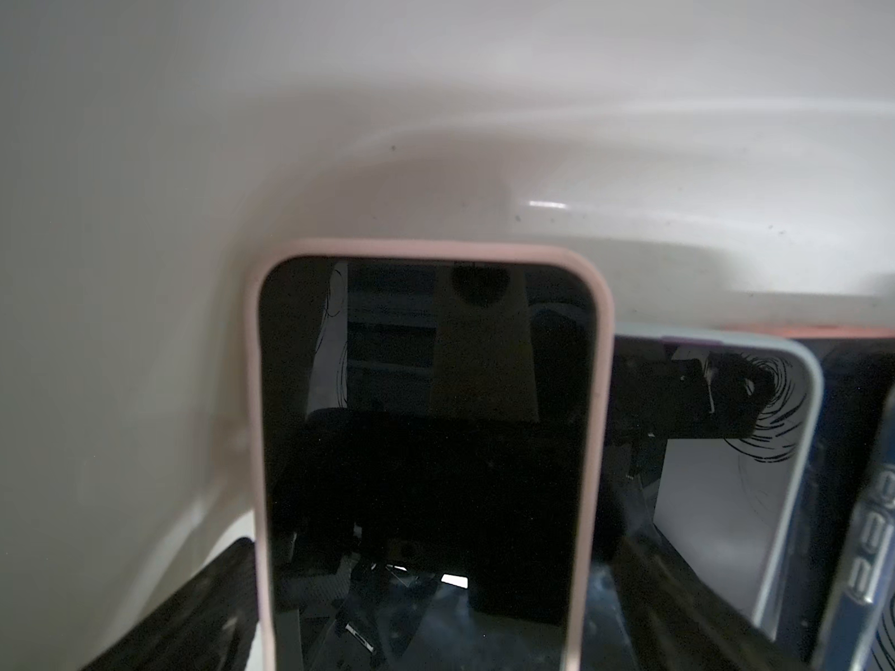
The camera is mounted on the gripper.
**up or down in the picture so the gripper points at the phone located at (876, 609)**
down

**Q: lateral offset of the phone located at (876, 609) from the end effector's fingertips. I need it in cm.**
right by 12.8 cm

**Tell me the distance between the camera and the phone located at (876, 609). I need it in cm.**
10.9 cm

